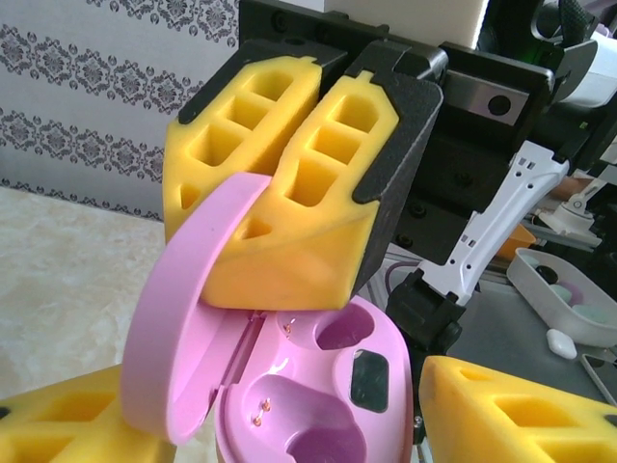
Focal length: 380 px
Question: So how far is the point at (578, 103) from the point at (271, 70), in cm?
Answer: 37.2 cm

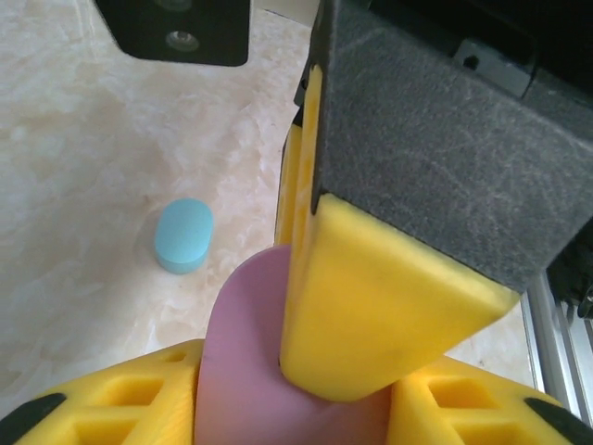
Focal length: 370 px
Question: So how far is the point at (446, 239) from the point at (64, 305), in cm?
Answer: 27.5 cm

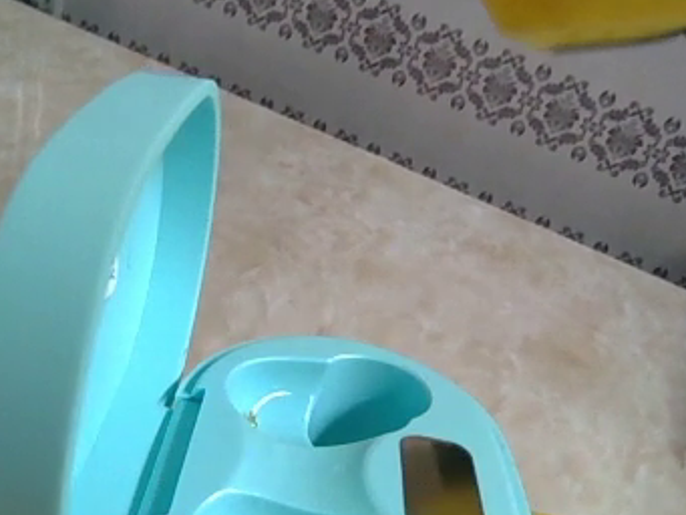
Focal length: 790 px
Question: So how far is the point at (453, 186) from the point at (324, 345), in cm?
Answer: 68.5 cm

